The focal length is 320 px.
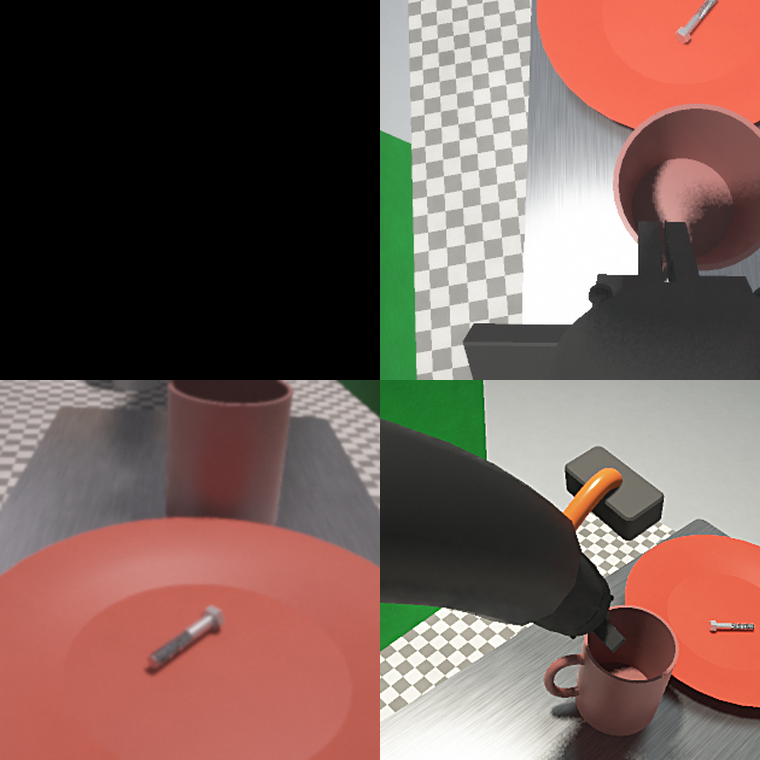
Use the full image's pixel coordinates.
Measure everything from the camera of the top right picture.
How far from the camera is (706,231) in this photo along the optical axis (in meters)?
0.238

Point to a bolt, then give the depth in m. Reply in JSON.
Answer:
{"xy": [695, 19], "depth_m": 0.263}

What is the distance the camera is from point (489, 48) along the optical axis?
1.078ft

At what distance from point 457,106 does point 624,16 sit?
17.7cm

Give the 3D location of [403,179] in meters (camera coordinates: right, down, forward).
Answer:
(-0.334, -0.024, 0.764)

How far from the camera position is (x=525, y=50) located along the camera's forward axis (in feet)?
1.046

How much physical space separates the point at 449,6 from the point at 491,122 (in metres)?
0.136

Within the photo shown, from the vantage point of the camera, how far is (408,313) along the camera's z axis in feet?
2.330

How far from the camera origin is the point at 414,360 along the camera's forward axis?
703mm

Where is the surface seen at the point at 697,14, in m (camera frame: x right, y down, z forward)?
(0.114, -0.158, 0.263)

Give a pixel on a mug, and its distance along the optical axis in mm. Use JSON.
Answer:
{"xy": [701, 181], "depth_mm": 246}

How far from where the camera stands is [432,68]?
340 millimetres

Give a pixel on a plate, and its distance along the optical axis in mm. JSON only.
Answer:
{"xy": [723, 54], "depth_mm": 261}

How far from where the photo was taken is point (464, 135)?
0.316 m

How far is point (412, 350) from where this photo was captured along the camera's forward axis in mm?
701
